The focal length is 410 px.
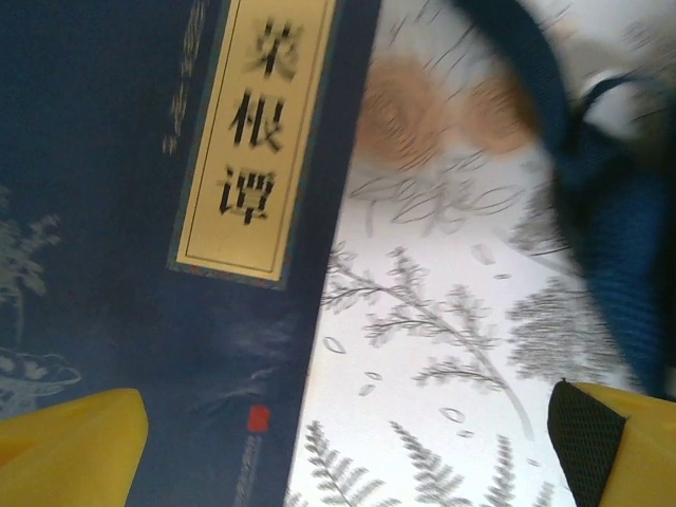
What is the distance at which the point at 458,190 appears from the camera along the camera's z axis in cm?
14.8

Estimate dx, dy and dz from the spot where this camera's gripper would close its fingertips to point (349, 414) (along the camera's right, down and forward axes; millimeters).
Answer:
(1, 22, 49)

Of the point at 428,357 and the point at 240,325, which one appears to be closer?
the point at 240,325

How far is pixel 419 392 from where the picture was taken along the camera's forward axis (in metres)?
0.147

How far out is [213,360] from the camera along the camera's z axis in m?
0.118

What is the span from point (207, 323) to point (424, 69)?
0.367ft

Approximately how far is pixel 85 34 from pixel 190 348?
94 millimetres

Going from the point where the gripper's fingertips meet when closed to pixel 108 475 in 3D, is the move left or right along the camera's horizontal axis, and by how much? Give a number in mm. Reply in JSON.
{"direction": "left", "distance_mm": 48}

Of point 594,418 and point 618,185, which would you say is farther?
point 618,185

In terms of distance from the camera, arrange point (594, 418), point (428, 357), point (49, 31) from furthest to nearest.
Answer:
point (428, 357)
point (49, 31)
point (594, 418)

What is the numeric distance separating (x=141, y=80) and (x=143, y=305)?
0.065 m

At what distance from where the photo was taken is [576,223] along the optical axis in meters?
0.153

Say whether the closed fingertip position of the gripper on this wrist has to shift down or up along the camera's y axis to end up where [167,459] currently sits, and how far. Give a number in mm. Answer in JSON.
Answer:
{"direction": "down", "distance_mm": 25}

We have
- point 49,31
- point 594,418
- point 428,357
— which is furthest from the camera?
point 428,357

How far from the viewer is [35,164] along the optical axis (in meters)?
0.114

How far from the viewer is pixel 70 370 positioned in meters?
0.115

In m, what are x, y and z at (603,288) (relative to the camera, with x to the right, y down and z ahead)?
(0.092, 0.012, 0.144)

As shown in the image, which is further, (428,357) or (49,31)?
(428,357)

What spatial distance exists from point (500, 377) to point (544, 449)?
0.035 meters

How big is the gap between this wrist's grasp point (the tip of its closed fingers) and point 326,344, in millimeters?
48

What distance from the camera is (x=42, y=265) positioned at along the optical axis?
0.114 meters

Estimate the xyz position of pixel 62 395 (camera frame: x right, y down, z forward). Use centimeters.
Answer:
(-7.8, 4.0, 11.4)

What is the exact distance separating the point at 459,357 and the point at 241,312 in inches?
3.19

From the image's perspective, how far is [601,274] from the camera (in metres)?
0.143

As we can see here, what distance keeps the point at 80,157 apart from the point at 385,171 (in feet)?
0.305

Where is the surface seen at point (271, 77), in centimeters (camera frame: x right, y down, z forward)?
(-2.1, -5.3, 12.2)

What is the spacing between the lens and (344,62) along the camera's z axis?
12.4cm
